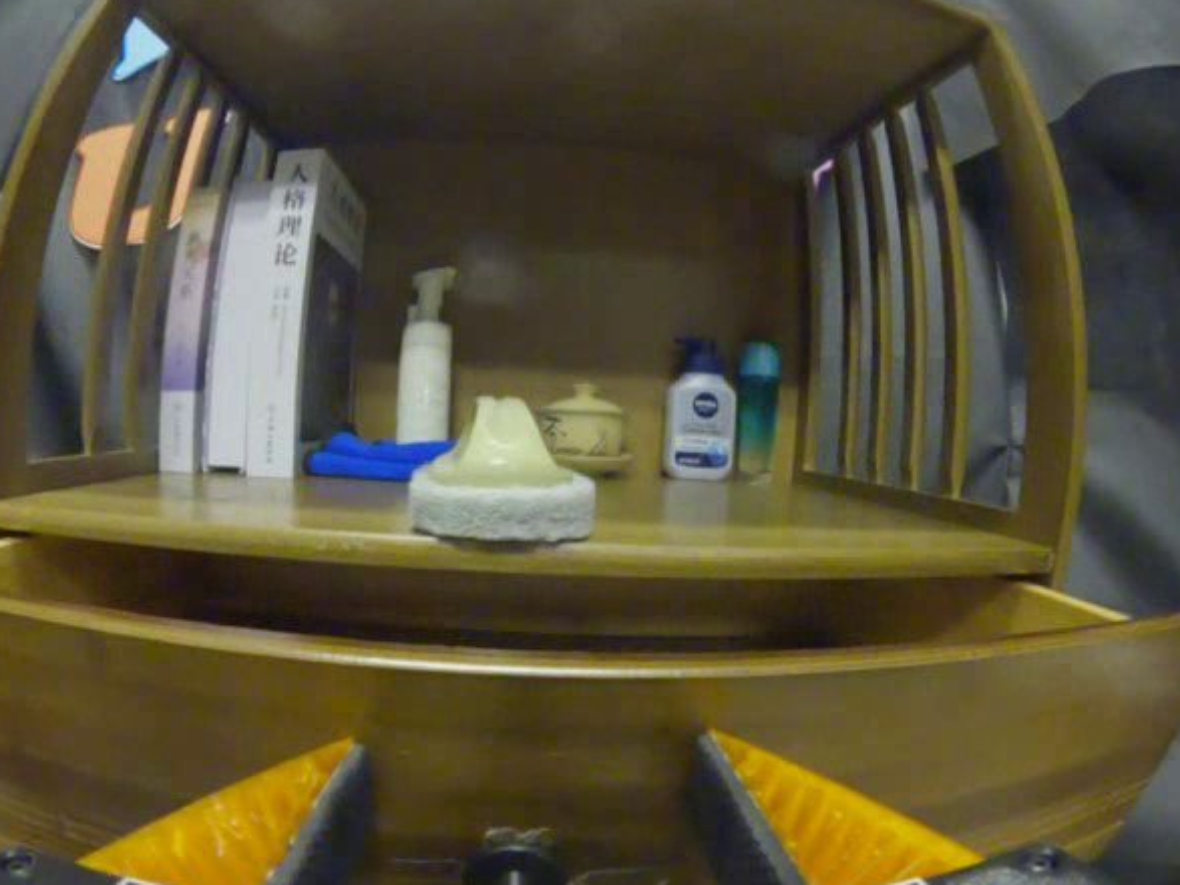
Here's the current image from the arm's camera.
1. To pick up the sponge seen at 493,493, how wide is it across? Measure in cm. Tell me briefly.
roughly 5.6 cm
